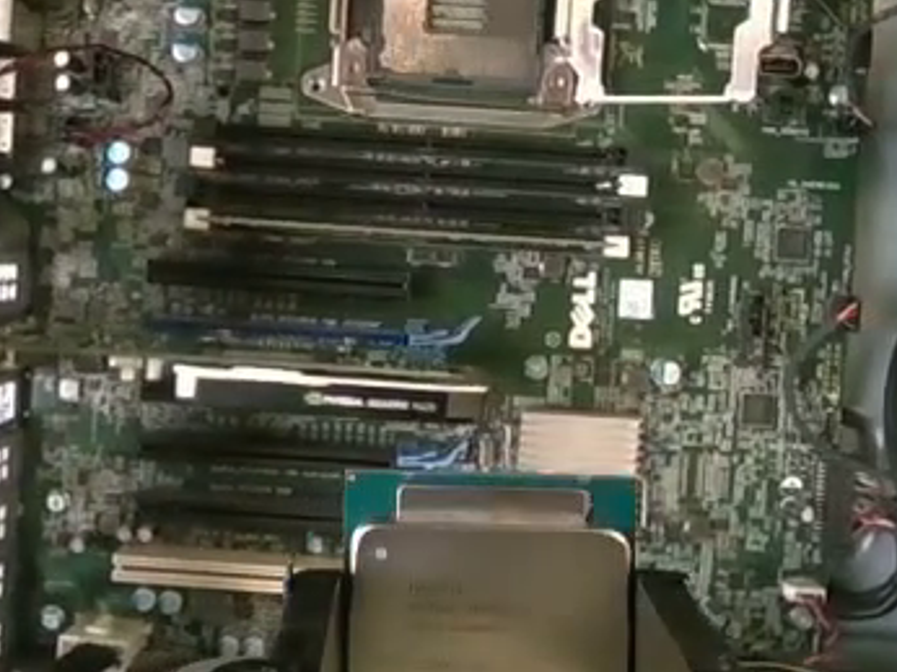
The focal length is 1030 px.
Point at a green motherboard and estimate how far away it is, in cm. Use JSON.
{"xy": [462, 167], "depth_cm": 35.4}
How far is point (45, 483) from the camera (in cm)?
36.1
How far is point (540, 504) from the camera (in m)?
0.16
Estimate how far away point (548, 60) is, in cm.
35.2
